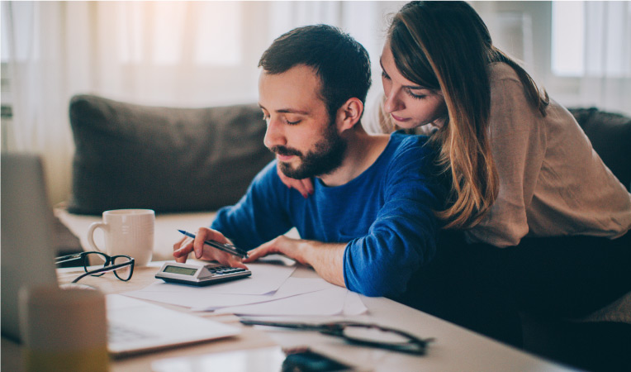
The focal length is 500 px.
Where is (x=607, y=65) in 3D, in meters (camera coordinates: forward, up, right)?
(3.11, 0.75, 1.81)

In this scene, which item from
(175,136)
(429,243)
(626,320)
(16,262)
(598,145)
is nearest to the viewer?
(16,262)

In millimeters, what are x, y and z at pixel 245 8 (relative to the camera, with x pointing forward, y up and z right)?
(2617, 926, -365)

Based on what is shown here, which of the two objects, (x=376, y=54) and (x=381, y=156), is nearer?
(x=381, y=156)

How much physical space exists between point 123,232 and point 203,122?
4.51 feet

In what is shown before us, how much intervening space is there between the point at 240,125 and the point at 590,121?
1.44 m

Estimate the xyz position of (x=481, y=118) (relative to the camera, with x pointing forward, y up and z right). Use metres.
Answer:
(1.06, 0.14, 0.35)

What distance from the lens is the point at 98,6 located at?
238 centimetres

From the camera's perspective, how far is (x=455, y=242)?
3.92 feet

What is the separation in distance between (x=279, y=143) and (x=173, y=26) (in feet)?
5.44

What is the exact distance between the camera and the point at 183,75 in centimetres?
254

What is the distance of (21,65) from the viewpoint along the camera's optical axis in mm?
2229

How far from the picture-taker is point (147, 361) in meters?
0.53

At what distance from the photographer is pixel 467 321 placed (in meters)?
1.13

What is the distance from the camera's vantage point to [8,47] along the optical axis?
7.21 ft

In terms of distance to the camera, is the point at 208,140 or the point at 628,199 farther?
the point at 208,140

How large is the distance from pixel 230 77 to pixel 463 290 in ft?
6.17

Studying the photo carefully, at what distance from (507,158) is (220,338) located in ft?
2.54

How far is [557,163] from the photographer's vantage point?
1229mm

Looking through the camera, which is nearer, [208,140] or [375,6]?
[208,140]

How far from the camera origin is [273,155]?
2.33m

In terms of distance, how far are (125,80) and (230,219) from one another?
143 centimetres

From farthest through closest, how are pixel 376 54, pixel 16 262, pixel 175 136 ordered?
pixel 376 54 → pixel 175 136 → pixel 16 262
